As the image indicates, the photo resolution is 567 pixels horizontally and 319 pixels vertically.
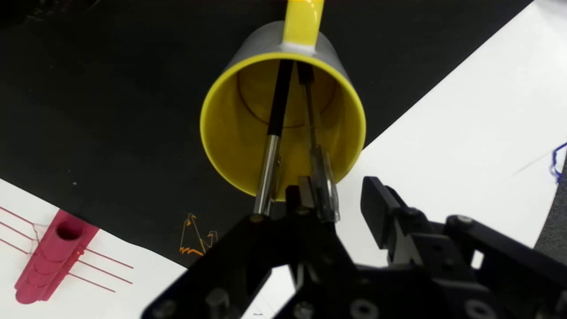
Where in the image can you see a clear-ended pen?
[326,191]

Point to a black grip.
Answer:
(280, 103)

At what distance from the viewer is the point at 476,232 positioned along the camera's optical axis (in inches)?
4.57

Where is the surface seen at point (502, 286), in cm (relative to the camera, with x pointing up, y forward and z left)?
(-4.2, 10.8, -7.3)

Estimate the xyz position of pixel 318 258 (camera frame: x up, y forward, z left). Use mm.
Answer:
(-28, 93, -10)

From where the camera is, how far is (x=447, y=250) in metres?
0.098

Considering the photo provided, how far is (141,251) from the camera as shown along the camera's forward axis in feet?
1.232

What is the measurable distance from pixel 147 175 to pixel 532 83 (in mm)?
334

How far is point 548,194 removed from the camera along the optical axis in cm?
29.9

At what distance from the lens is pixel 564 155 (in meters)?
0.276

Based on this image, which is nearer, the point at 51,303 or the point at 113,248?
the point at 113,248

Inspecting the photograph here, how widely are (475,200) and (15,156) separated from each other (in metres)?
0.441

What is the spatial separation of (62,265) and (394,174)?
1.237 ft

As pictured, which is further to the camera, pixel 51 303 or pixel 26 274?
pixel 51 303

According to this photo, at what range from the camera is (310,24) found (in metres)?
0.141

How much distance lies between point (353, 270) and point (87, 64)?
0.260 m

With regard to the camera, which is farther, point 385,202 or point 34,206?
point 34,206

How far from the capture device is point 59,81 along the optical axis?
0.855ft

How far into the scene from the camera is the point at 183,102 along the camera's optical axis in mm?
264
